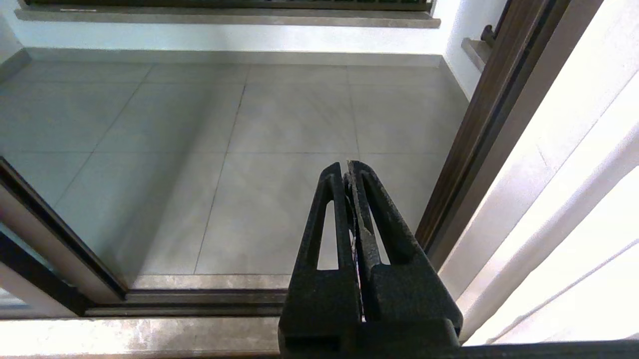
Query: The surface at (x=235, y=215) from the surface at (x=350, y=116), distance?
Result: 77 cm
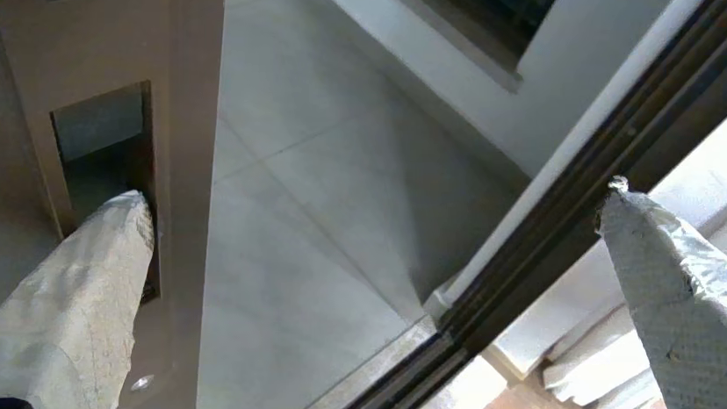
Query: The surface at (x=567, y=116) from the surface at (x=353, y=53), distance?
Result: 72 cm
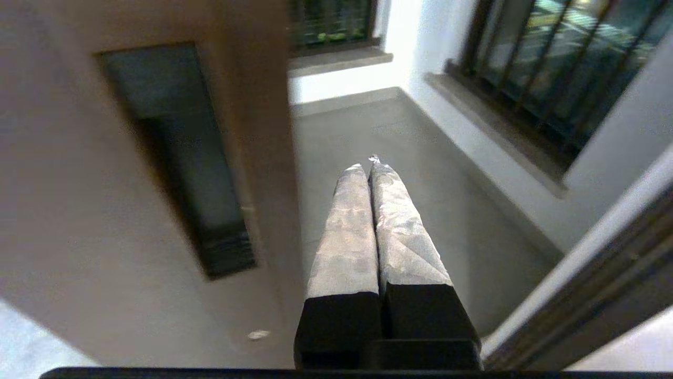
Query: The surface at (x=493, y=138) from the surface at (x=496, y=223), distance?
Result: 36 cm
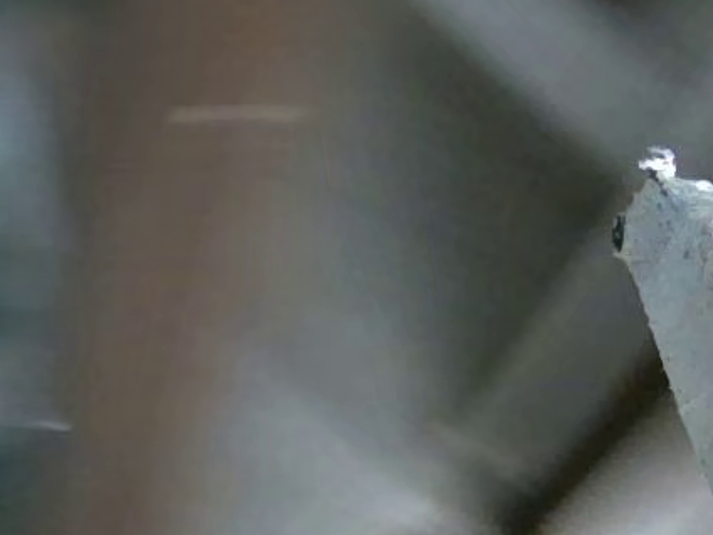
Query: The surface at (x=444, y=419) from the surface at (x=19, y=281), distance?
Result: 59 cm
